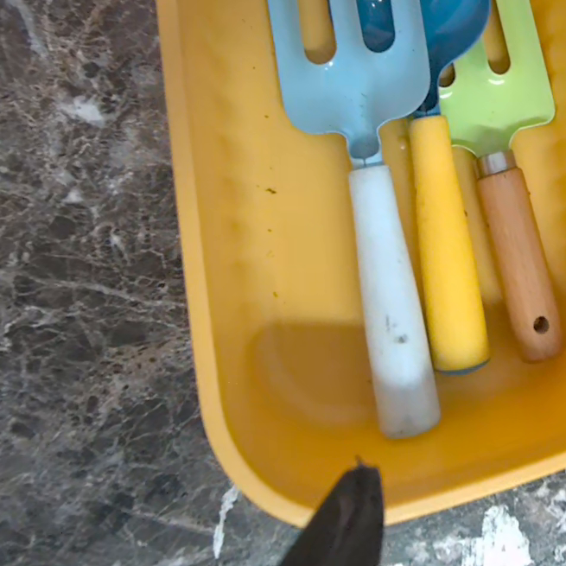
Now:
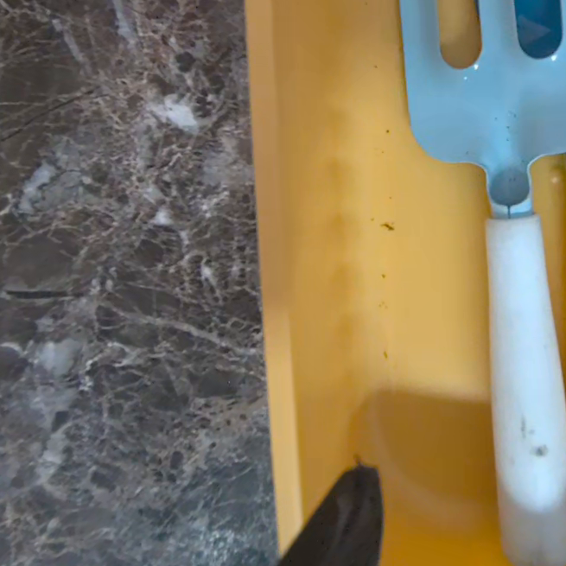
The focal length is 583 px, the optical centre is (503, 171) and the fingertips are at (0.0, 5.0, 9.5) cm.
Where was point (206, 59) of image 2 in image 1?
[109, 67]
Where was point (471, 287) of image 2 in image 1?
[341, 231]
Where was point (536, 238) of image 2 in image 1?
[387, 181]
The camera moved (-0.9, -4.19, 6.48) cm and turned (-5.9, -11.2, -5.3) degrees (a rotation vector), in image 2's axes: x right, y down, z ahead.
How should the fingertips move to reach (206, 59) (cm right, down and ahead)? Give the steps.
Match in image 1: (109, 67)
Lens distortion: small
Corrected for the turn = (109, 67) rotated by (5.9, 11.2, 5.3) degrees = (262, -11)
Parallax in y = -11 - 59 = -70 px
Pixels from centre = -11 - 171 = -182 px
Depth = (focal length * move down - pixels from centre * move ahead) / parallax = (583 * (-4.19) - (-182) * 6.48) / (-70) = (-2442.77 - (-1179.36)) / (-70) = -1263.41 / (-70) = 18.0 cm
Right of the camera ~ -9.2 cm
Down from the camera ~ -3.2 cm
From the fingertips = (right, down, depth) - fingertips = (-9.2, -3.2, 18.0) - (0.0, 5.0, 9.5) = (-9.2, -8.2, 8.5) cm
Would the fingertips close on that exact spot? no
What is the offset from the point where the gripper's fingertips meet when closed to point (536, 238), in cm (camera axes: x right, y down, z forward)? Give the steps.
Match in image 1: (387, 181)
Lens distortion: small
Corrected for the turn = (387, 181) rotated by (5.9, 11.2, 5.3) degrees = (505, 116)
Parallax in y = 116 - 238 = -122 px
Pixels from centre = 116 - 171 = -55 px
Depth = (focal length * move down - pixels from centre * move ahead) / parallax = (583 * (-4.19) - (-55) * 6.48) / (-122) = (-2442.77 - (-356.4)) / (-122) = -2086.37 / (-122) = 17.1 cm
Right of the camera ~ 0.9 cm
Down from the camera ~ 1.8 cm
From the fingertips = (right, down, depth) - fingertips = (0.9, 1.8, 17.1) - (0.0, 5.0, 9.5) = (0.9, -3.2, 7.6) cm
Would the fingertips close on that exact spot? no
